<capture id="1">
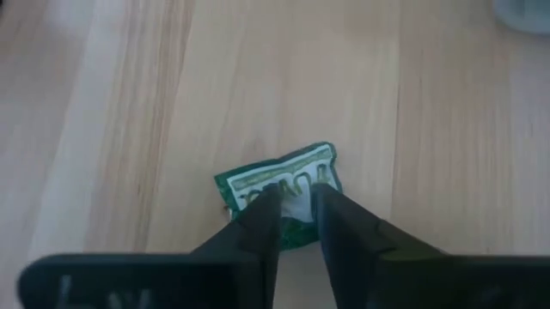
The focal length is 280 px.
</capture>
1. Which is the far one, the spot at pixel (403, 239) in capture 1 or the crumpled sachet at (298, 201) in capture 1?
Farther: the crumpled sachet at (298, 201) in capture 1
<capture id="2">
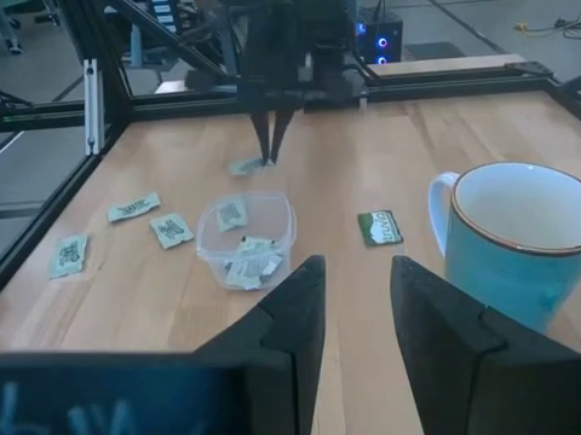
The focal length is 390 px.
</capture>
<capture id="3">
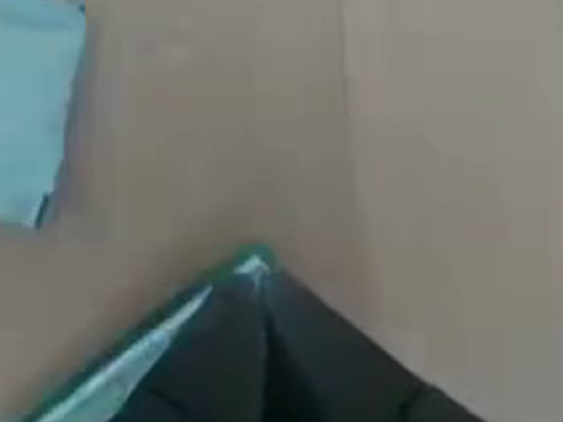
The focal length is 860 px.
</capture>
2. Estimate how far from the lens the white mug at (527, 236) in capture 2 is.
It's roughly 21.5 cm from the lens.
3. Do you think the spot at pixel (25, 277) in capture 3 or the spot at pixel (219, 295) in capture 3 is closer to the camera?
The spot at pixel (219, 295) in capture 3 is closest.
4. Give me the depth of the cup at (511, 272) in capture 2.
Roughly 22.3 cm.
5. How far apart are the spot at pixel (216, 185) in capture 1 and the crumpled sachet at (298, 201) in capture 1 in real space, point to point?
Around 3.1 cm, point to point.
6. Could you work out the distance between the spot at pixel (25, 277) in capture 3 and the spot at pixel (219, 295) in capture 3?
Approximately 4.4 cm.
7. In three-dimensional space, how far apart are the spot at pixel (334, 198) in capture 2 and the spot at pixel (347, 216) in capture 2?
About 3.8 cm apart.
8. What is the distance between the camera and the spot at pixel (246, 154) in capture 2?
Maybe 56.8 cm.
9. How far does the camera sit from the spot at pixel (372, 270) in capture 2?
It's roughly 36.7 cm from the lens.
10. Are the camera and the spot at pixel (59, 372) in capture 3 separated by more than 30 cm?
No
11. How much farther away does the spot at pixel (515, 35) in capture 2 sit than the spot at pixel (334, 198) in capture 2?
The spot at pixel (515, 35) in capture 2 is 305.1 cm farther back.
